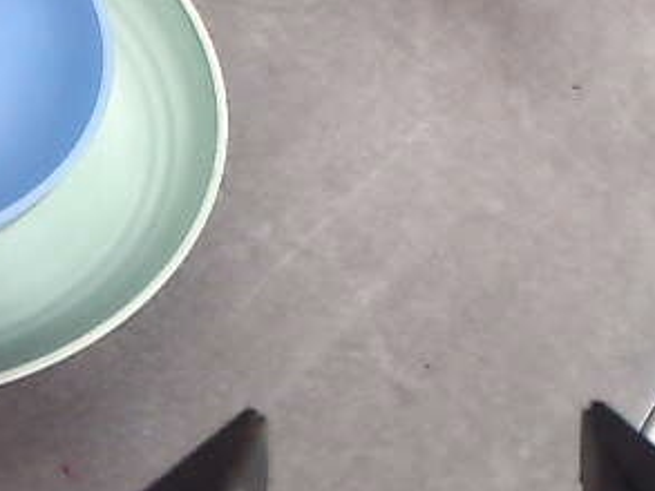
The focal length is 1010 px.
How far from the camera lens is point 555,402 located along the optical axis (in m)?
0.384

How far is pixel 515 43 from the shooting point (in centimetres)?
45.2

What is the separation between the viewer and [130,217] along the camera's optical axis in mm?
338

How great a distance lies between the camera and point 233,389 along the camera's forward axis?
1.136ft

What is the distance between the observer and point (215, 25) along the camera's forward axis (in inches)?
15.79

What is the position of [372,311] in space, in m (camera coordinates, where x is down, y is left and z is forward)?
(0.024, -0.016, 0.374)

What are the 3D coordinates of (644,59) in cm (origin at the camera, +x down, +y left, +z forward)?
(-9.1, -15.4, 47.8)

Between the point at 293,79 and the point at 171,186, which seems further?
the point at 293,79

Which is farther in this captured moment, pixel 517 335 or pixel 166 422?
pixel 517 335

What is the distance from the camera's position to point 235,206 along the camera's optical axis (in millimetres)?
374

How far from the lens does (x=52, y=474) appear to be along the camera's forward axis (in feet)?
1.043

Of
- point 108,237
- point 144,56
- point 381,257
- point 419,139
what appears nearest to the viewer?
point 108,237

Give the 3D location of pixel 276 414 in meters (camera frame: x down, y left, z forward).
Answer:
(0.056, 0.017, 0.347)

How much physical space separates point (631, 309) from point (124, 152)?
0.697ft

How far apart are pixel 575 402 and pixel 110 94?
0.673 ft

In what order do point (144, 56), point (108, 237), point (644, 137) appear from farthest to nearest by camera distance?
point (644, 137)
point (144, 56)
point (108, 237)

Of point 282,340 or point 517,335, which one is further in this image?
point 517,335

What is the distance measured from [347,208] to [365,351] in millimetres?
57

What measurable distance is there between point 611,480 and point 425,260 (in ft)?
0.951

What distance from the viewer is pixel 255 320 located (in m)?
0.359

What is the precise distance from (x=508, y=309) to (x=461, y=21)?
13.7 centimetres

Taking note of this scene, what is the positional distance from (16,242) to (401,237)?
0.458ft

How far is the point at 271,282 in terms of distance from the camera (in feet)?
1.201
